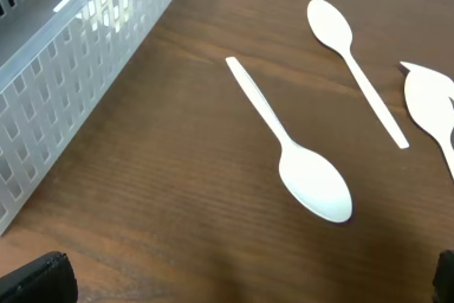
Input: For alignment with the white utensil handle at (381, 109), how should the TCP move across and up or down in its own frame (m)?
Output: Go 0.106 meters right and 0.032 meters down.
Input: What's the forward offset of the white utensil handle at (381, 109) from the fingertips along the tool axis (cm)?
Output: Roughly 21.9 centimeters.
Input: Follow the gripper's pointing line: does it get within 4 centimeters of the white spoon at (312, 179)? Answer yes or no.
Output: No.
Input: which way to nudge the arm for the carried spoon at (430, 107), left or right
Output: The answer is right.
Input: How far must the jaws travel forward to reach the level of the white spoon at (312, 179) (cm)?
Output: Around 15.2 centimeters forward.
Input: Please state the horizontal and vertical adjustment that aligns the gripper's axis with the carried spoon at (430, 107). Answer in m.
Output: The gripper should go 0.150 meters right and 0.033 meters down.
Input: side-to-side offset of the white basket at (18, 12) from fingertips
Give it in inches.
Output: About 7.5 inches left.
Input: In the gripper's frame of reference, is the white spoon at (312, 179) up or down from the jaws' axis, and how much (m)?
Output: The up/down offset of the white spoon at (312, 179) from the tool axis, in the end effector's frame, is 0.058 meters down.
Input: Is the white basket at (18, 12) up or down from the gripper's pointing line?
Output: In gripper coordinates, pointing straight at the white basket at (18, 12) requires the gripper to move up.
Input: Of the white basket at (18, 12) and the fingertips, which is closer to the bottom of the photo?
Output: The fingertips are closer to the bottom edge than the white basket at (18, 12).
